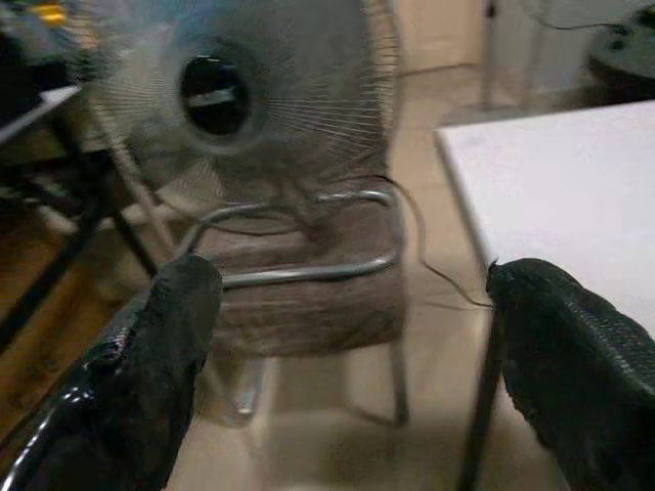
- How far do you reckon pixel x=408, y=471 is from the brown metal-framed chair at x=308, y=296?
(A) 442 mm
(B) 1649 mm
(C) 854 mm
- A
- How far is it from pixel x=416, y=403 over to pixel x=172, y=357?
(A) 542 mm
(B) 876 mm
- B
- How far does the brown metal-framed chair at x=308, y=296 lie from the point of view of this shot?
(A) 2128 mm
(B) 1140 mm
(C) 611 mm
- C
- Tell me if pixel x=172, y=357 is beyond 110 mm from the camera.
(A) No
(B) Yes
- A
- depth of pixel x=592, y=354
(A) 65 mm
(B) 36 mm
- A
- Which is closer to where the photo was taken from, pixel x=514, y=267 or pixel x=134, y=345?
(A) pixel x=514, y=267
(B) pixel x=134, y=345
- B
- Does the camera see pixel x=377, y=240 from a shorter distance than pixel x=408, y=471?
(A) No
(B) Yes
- B
